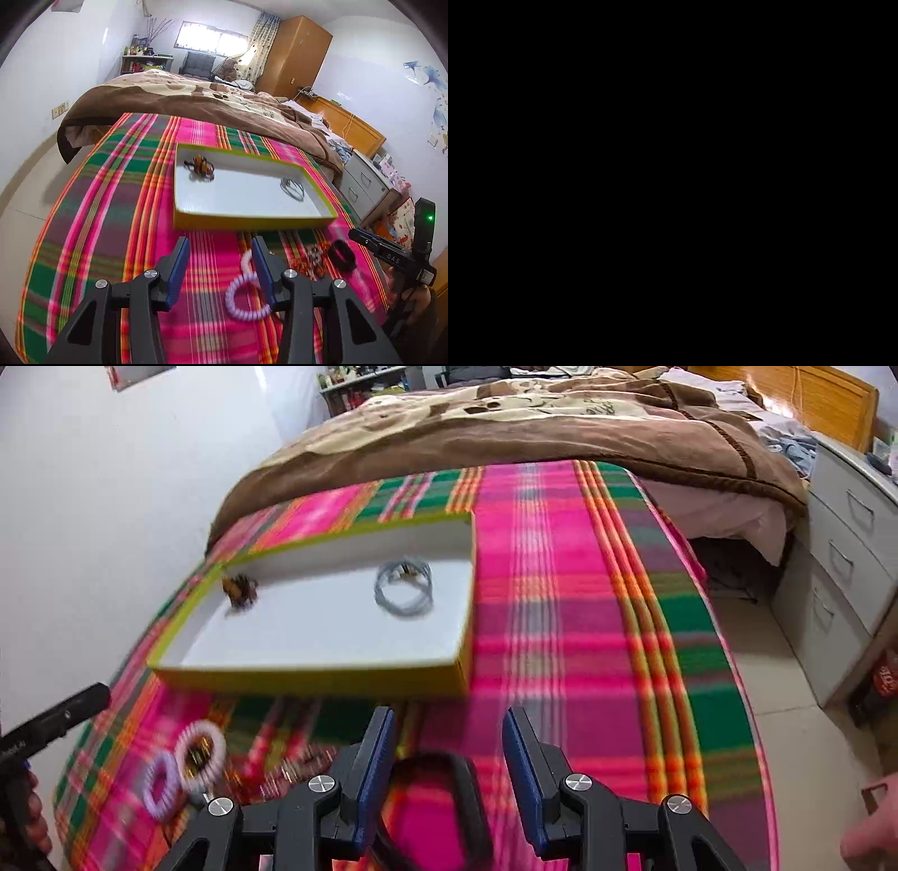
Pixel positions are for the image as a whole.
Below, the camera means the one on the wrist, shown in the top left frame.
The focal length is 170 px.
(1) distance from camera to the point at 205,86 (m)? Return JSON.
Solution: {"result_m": 1.25}
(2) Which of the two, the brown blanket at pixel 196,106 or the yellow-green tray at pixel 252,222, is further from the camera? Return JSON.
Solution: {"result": "brown blanket"}
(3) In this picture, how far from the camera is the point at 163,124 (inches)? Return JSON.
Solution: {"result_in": 15}
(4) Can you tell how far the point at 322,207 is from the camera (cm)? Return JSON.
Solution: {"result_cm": 30}
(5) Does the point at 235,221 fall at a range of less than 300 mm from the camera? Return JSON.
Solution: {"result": true}
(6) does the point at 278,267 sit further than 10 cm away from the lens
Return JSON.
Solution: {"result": false}
